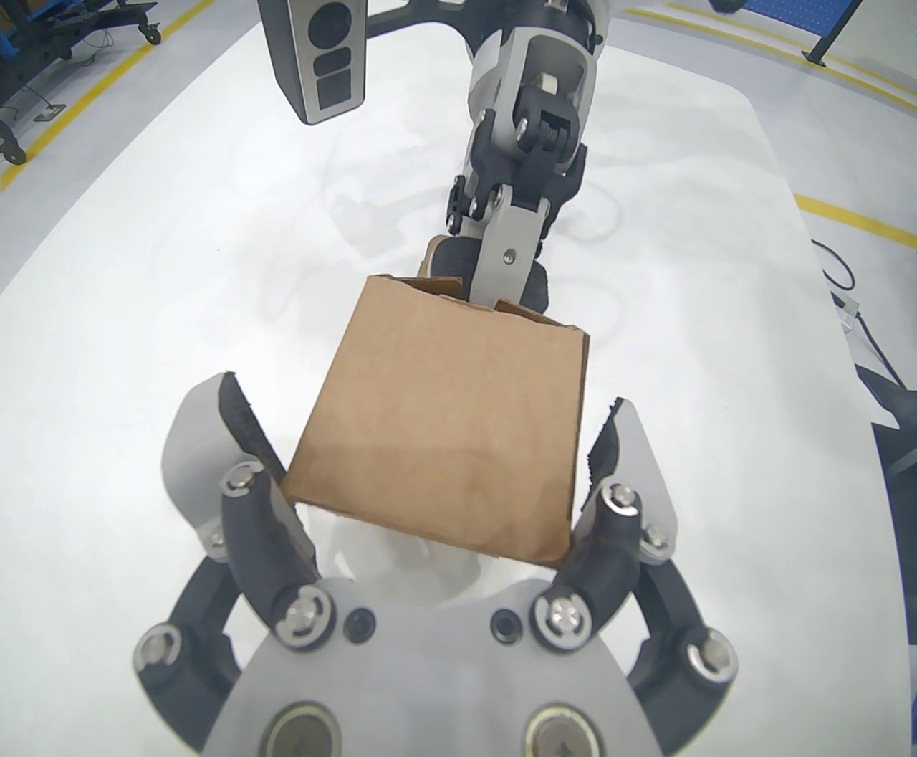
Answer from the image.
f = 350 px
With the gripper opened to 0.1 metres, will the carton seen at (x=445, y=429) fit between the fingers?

yes

